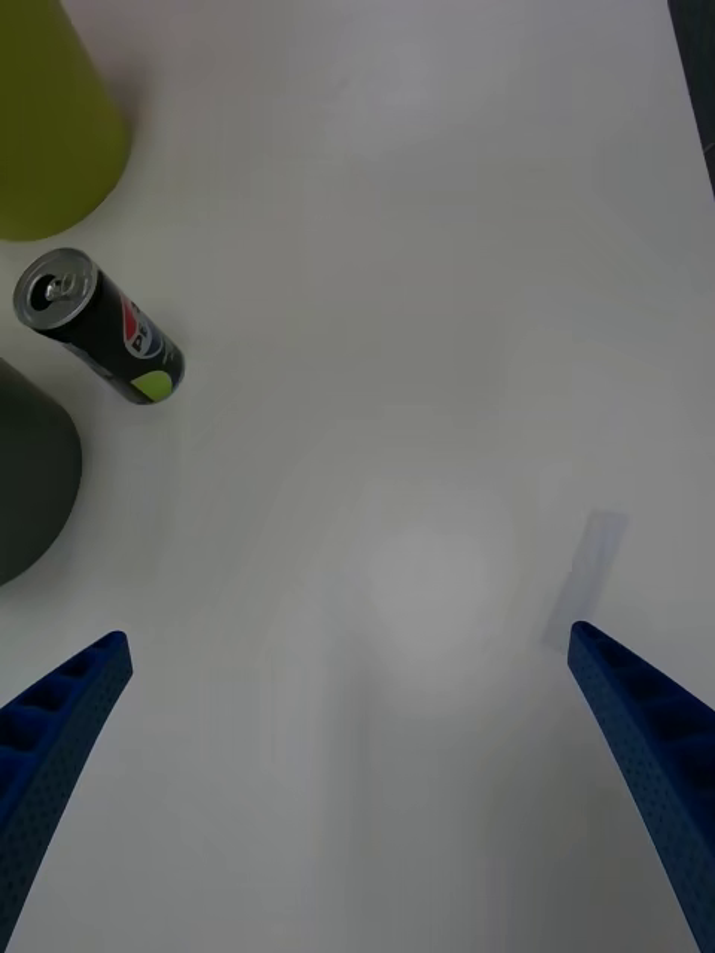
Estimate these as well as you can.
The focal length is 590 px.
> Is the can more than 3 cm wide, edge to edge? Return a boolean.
true
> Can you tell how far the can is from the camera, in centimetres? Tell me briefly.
Maybe 32.2 cm.
